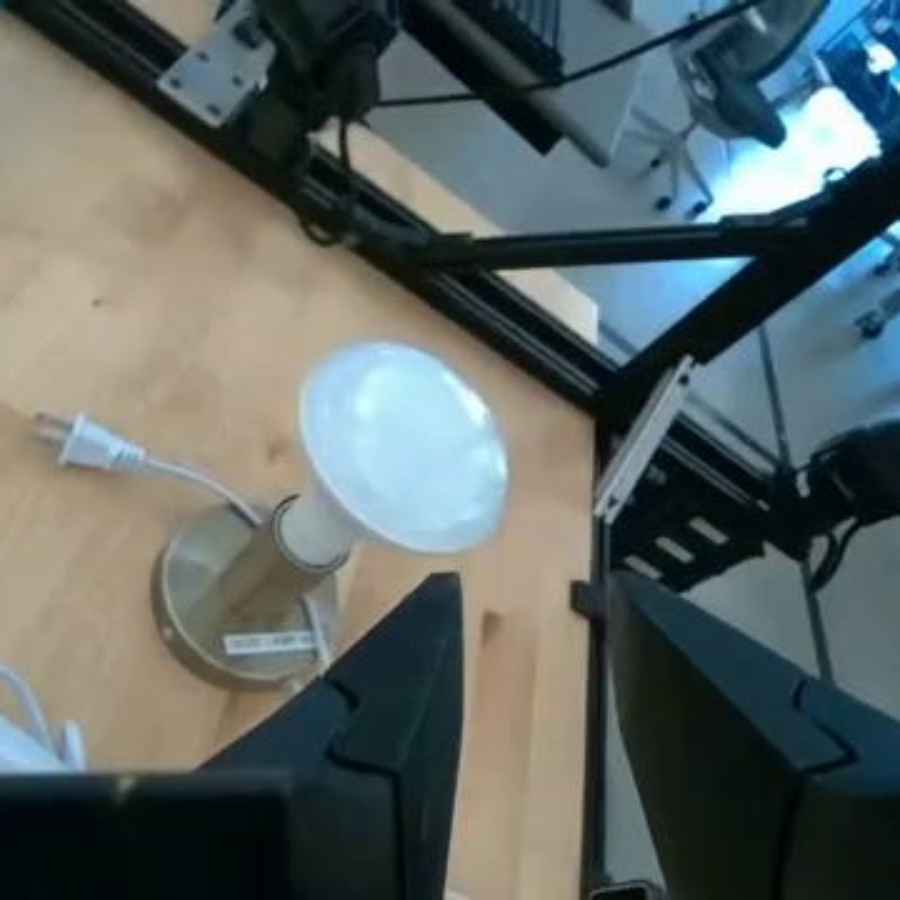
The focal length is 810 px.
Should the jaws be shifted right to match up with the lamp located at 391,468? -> no
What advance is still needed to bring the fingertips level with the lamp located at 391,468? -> 184 millimeters forward.
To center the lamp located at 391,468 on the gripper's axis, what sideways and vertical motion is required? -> 35 millimeters left, then 51 millimeters down.
